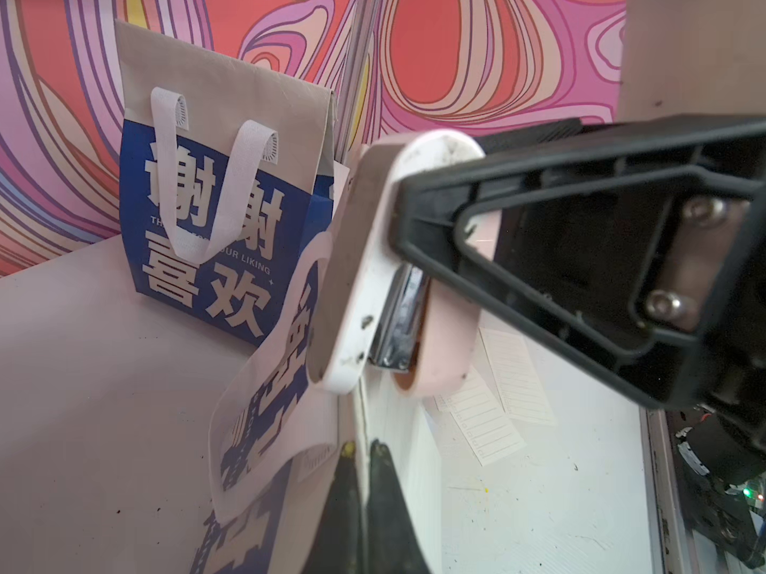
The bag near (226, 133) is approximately 206 millimeters in width.
